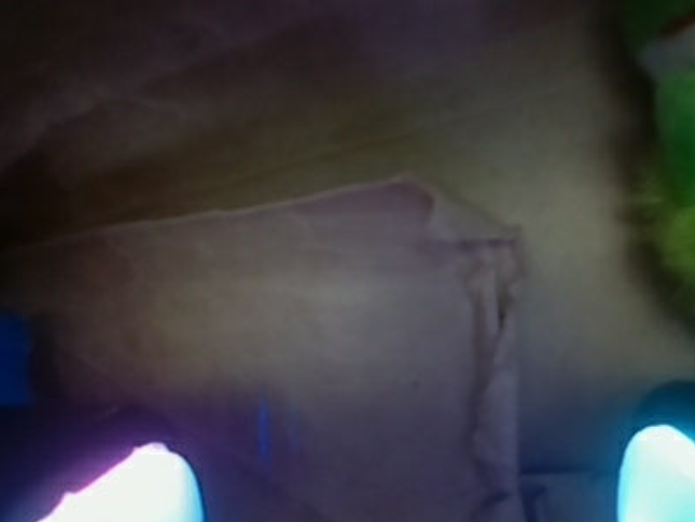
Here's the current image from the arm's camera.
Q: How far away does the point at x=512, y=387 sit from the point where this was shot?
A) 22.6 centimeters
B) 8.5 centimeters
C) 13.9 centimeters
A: B
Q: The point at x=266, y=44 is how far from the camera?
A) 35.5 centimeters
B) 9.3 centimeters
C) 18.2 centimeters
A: B
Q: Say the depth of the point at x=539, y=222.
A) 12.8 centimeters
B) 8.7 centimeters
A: B
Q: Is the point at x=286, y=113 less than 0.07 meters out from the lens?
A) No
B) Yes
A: A
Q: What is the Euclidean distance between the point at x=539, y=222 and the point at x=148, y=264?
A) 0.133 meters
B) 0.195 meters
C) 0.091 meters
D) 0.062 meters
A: D
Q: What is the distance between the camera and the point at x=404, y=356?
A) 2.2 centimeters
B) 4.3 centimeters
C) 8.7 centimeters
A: C
